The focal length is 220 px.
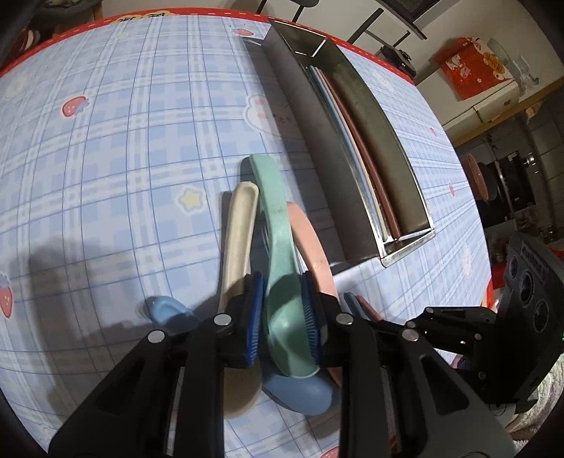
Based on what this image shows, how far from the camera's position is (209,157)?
139 millimetres

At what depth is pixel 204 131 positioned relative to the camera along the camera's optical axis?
0.142m

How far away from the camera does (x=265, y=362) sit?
112 millimetres

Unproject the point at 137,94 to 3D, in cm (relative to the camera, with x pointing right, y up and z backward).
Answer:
(-11.8, 10.8, -12.3)

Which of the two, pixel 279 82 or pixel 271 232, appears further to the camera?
pixel 279 82

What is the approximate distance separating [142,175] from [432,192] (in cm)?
36.3

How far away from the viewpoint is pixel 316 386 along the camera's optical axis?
11.0 centimetres

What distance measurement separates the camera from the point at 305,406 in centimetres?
10.3

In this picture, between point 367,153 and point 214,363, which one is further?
point 367,153

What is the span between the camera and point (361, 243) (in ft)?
0.478

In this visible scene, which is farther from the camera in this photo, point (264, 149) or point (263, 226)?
point (264, 149)

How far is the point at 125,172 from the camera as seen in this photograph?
110 millimetres

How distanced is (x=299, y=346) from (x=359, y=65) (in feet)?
1.449

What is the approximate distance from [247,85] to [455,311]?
27.5 centimetres

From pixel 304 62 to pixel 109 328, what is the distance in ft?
1.106

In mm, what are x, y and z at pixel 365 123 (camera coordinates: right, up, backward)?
(92, 114, -209)

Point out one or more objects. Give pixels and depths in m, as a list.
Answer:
- green spoon (279,247): 0.122 m
- tray (317,148): 0.167 m

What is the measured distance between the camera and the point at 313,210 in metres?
0.164
